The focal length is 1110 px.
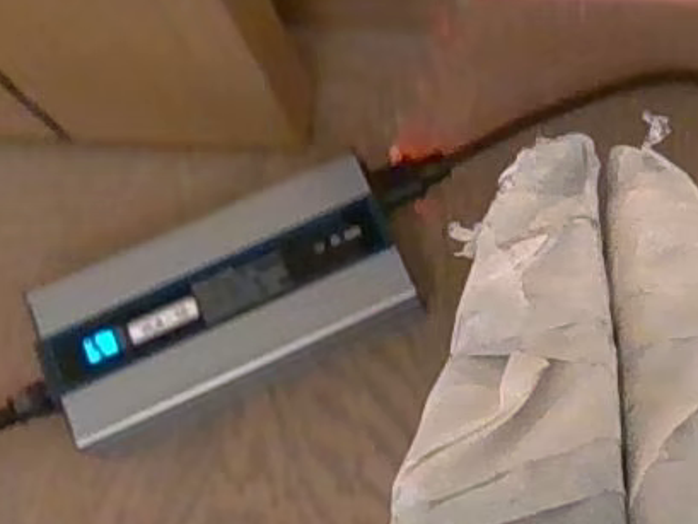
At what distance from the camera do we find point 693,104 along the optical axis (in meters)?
0.695

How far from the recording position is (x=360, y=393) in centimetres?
68.3

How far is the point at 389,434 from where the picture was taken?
0.671m

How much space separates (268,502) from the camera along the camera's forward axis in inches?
26.56

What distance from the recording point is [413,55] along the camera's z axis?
0.739 metres

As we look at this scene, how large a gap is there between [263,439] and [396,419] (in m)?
0.082

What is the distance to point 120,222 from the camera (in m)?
0.738

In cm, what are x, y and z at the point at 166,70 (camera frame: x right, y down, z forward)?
(-9.8, -10.5, 61.9)

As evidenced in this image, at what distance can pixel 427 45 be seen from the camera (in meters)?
0.740

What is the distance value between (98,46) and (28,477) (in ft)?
0.895

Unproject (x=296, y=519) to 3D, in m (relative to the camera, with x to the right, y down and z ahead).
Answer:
(-0.030, 0.152, 0.670)

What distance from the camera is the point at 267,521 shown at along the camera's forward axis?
672 mm

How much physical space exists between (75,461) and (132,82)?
23.5cm

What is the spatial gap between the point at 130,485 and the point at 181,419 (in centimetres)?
5.5

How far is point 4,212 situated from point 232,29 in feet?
0.874

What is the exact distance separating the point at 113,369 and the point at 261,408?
9.2 centimetres

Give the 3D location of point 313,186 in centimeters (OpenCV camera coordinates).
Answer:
(-2.0, -4.6, 67.2)

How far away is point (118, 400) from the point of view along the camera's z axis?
2.145 ft
